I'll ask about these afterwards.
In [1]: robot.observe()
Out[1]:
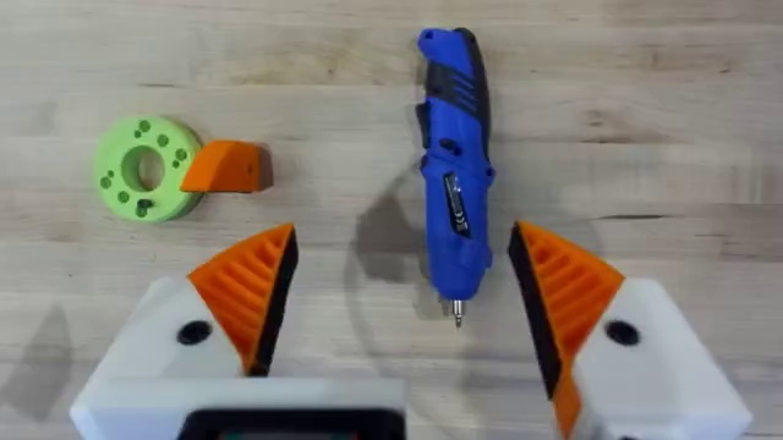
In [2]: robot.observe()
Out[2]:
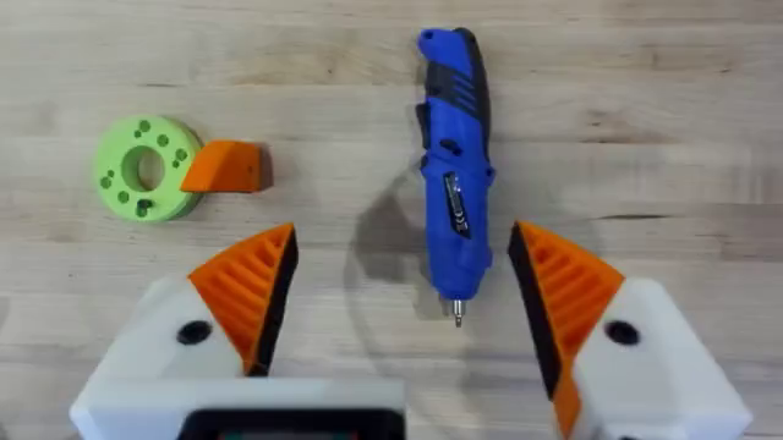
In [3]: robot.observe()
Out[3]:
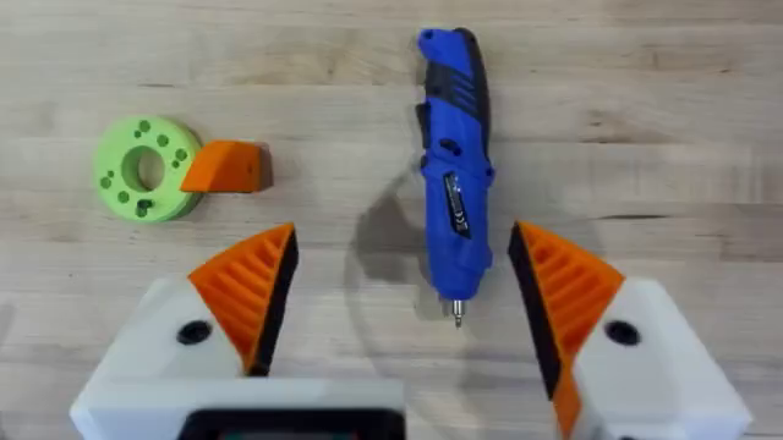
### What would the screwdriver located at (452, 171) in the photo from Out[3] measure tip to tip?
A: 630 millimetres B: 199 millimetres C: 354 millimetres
B

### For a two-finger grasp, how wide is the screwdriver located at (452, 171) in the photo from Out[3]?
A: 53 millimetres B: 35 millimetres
A

